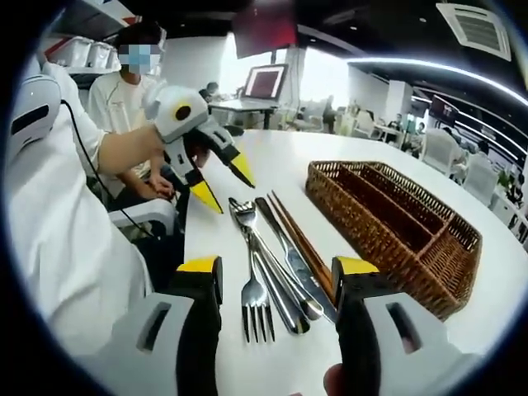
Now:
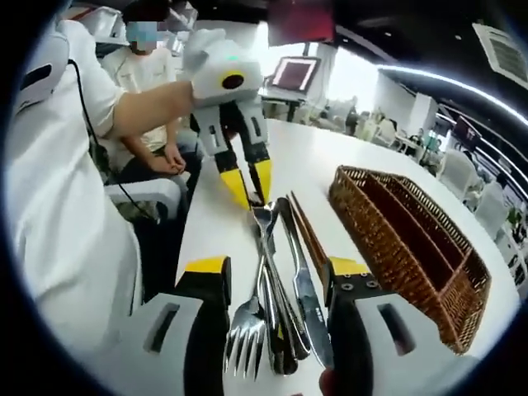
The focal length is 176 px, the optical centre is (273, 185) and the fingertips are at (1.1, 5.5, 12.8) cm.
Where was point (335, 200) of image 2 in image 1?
[311, 192]
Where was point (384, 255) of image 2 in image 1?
[360, 230]
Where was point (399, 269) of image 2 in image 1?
[375, 239]
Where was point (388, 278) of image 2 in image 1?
[368, 249]
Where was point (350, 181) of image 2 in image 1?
[320, 173]
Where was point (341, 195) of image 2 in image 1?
[316, 186]
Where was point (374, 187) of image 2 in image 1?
[346, 175]
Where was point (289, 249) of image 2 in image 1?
[276, 237]
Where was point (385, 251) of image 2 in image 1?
[361, 226]
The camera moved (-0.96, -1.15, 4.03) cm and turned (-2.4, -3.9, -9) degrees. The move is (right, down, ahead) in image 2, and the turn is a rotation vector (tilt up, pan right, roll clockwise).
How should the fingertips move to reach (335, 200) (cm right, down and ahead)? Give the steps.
Same point in image 1: (311, 192)
Lens distortion: too large to triangulate
Depth by eye ≈ 26.5 cm
Right of the camera ≈ 9.8 cm
Down from the camera ≈ 2.4 cm
Offset = (right, down, depth) − fingertips = (9.8, 2.4, 26.5) − (1.1, 5.5, 12.8) = (8.7, -3.1, 13.7) cm
Between the fingers? no
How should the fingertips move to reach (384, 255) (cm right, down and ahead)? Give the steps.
Same point in image 1: (360, 230)
Lens distortion: too large to triangulate
Depth by eye ≈ 15.8 cm
Right of the camera ≈ 12.5 cm
Down from the camera ≈ 7.9 cm
Offset = (right, down, depth) − fingertips = (12.5, 7.9, 15.8) − (1.1, 5.5, 12.8) = (11.4, 2.4, 3.0) cm
Between the fingers? no
